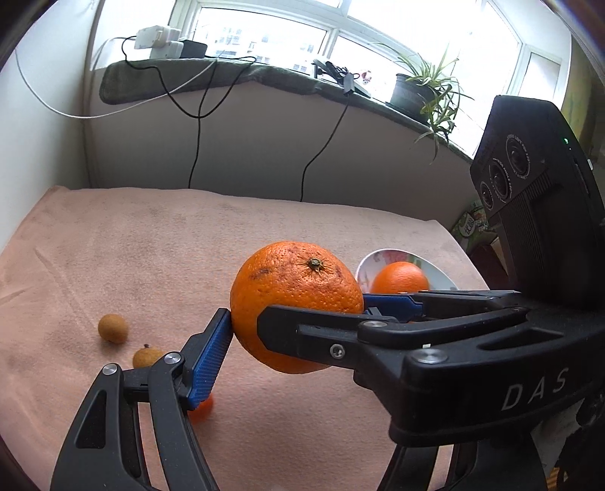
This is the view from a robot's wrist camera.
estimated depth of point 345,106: 39.5 centimeters
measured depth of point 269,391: 15.6 centimeters
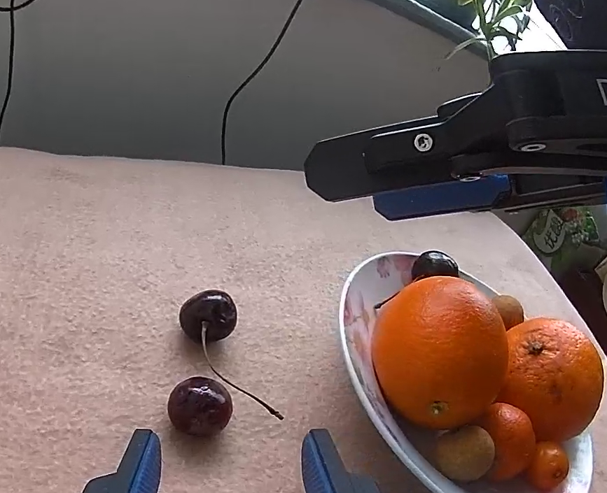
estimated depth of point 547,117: 7.5 centimeters
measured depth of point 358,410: 19.1 centimeters
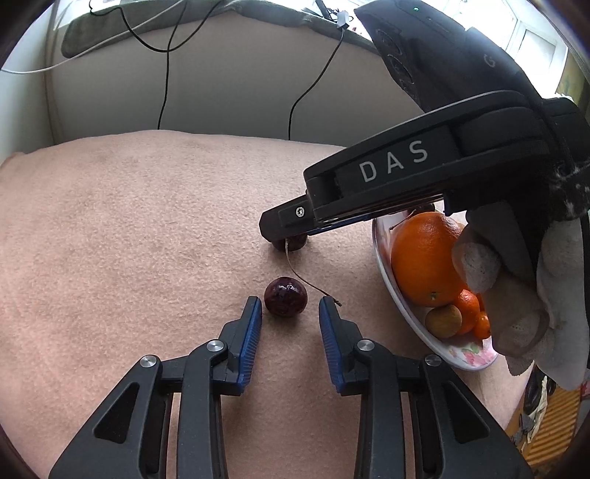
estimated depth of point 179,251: 13.4 centimeters
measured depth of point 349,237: 18.9 centimeters
